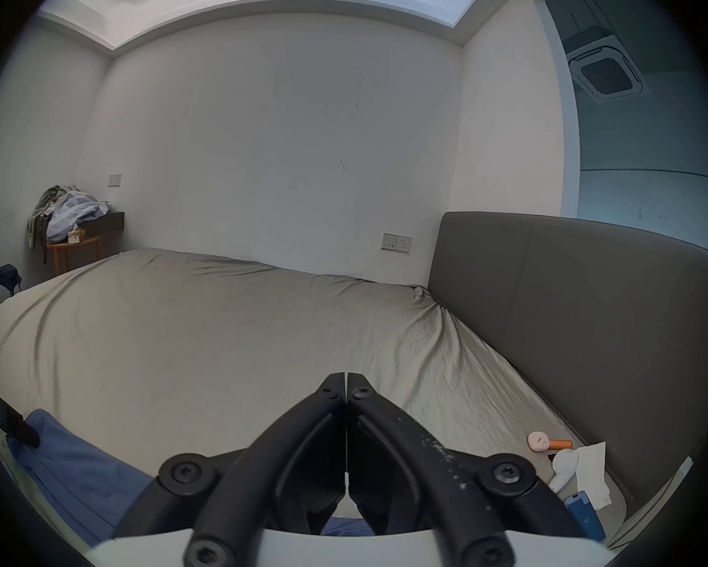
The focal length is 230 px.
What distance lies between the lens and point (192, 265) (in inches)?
41.13

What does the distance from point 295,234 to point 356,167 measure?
52.4 cm

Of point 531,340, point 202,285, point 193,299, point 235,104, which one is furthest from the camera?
point 235,104

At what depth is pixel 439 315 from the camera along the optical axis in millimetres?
996

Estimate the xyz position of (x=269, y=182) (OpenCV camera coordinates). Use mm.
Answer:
(-487, -577, 1191)

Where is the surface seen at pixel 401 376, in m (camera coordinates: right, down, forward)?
(0.122, 0.236, 0.552)

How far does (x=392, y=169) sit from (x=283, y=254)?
32.01 inches

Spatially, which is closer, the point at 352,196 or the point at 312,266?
the point at 352,196

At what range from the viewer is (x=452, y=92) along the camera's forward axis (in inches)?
42.91

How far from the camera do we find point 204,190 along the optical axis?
1157 mm

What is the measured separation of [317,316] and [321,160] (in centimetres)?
89.5

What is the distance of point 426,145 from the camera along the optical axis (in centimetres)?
119.4

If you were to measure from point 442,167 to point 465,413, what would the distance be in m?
1.32

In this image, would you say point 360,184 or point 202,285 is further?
point 360,184

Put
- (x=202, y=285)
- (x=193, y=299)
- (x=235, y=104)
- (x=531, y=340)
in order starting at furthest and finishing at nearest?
1. (x=235, y=104)
2. (x=202, y=285)
3. (x=193, y=299)
4. (x=531, y=340)

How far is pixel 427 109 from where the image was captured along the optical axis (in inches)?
44.24

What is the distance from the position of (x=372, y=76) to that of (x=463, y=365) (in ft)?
5.21

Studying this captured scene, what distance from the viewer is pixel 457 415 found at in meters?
0.43

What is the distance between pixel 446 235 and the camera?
3.923 feet

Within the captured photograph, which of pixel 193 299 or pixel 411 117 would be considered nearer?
pixel 193 299

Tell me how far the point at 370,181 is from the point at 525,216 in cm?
86.3

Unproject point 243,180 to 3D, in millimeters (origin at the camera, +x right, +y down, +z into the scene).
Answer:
(-651, -600, 1170)

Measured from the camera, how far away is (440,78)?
3.464ft
